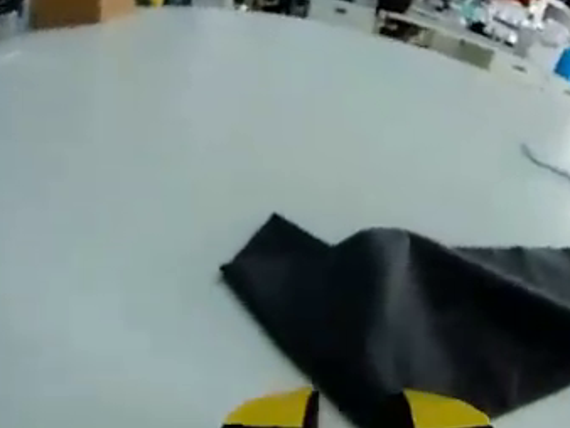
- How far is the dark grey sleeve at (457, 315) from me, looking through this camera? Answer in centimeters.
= 14.8
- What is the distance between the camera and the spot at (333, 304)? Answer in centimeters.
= 14.6
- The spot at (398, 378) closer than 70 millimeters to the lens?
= No.
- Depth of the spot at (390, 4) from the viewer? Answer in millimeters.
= 1811
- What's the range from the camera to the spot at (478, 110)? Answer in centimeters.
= 45.0
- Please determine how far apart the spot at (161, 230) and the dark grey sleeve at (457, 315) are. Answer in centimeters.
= 15.6
